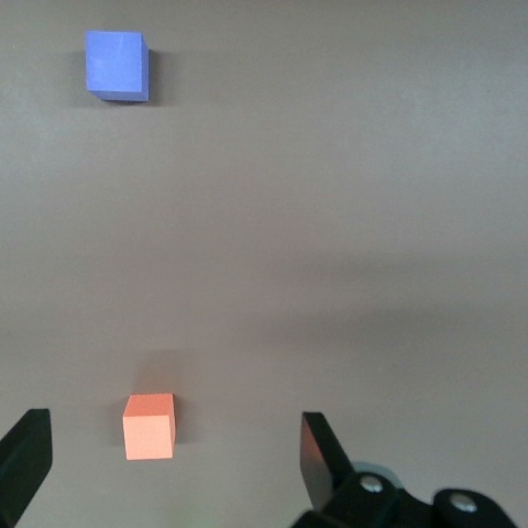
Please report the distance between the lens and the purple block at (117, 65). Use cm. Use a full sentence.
The distance from the camera to the purple block at (117, 65) is 45.0 centimetres.

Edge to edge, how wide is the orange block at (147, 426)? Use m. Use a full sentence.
The orange block at (147, 426) has a width of 0.066 metres.

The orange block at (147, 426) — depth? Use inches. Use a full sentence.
The z-distance from the camera to the orange block at (147, 426) is 21.4 inches.

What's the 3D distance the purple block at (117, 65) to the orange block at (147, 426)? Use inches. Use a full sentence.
The estimated distance from the orange block at (147, 426) to the purple block at (117, 65) is 16.9 inches.

